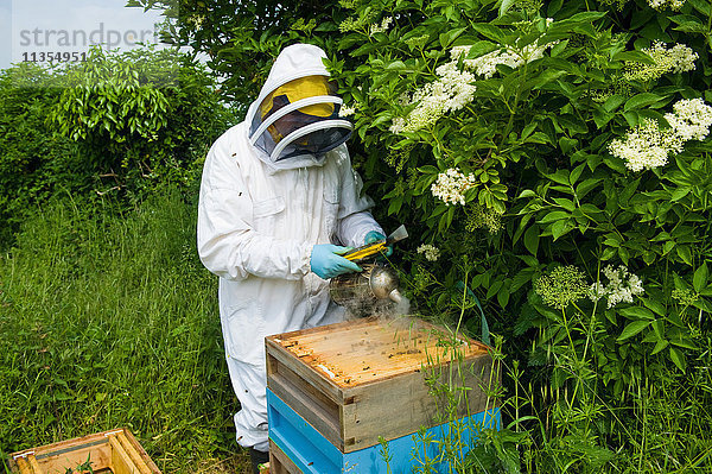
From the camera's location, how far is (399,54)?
7.89 ft

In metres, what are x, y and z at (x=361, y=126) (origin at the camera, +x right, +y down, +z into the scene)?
(0.02, -0.45, 2.48)

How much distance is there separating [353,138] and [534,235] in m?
1.39

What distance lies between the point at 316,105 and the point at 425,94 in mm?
716

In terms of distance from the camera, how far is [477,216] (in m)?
1.99

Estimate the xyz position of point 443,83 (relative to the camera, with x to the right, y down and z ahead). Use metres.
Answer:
(0.27, -0.47, 1.85)

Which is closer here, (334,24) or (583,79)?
(583,79)

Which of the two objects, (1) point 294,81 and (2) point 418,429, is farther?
(1) point 294,81

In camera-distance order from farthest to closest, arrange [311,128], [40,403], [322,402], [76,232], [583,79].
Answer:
[76,232]
[40,403]
[311,128]
[322,402]
[583,79]

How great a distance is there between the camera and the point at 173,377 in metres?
3.69

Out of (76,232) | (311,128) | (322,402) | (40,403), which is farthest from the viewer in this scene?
(76,232)

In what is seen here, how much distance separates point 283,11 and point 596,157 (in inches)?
83.1

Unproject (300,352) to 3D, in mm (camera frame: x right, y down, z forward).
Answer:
(-201, 420, 2195)

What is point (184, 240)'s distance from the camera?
5.41 meters

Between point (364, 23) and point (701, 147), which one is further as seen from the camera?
point (364, 23)

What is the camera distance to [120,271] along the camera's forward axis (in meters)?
5.16

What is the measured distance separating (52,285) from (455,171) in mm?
4187

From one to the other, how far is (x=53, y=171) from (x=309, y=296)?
5808 millimetres

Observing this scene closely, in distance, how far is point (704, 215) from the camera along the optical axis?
205 centimetres

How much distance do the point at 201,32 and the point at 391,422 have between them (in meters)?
2.55

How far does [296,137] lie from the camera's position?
8.56 ft

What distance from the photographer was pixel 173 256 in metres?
5.34

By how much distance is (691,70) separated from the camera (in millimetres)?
2016
